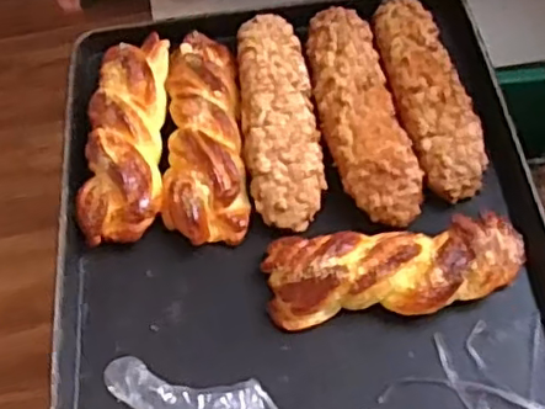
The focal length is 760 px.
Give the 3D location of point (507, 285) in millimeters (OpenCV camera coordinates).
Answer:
(189, 65, 616)

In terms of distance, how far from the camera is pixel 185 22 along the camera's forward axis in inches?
30.07

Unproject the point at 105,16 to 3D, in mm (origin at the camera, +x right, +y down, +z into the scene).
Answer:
(-399, -447, 1799)

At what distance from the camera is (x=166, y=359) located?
1.998ft

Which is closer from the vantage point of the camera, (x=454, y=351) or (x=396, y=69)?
(x=454, y=351)

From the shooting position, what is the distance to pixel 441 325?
61.0 centimetres

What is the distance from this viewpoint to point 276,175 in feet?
2.117

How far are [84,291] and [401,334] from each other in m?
0.266

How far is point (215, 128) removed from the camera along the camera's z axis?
682 millimetres

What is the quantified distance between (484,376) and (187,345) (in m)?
0.233

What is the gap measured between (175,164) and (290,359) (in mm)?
199

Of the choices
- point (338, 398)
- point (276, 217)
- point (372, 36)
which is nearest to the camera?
point (338, 398)

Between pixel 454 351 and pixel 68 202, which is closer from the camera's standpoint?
pixel 454 351

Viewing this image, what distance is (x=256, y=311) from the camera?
0.624m

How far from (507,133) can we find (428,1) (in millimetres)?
167

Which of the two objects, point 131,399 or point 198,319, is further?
point 198,319

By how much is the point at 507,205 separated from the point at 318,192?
16.3 cm

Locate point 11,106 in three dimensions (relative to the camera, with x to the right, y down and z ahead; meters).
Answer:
(-0.590, -0.221, 1.703)

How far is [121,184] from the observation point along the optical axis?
25.60 inches

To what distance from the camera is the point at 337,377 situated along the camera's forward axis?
0.595m

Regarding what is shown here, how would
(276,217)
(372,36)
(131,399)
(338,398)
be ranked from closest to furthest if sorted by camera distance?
(131,399) < (338,398) < (276,217) < (372,36)

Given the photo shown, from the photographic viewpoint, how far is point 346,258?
0.600 metres

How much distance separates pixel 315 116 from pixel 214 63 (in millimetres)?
114
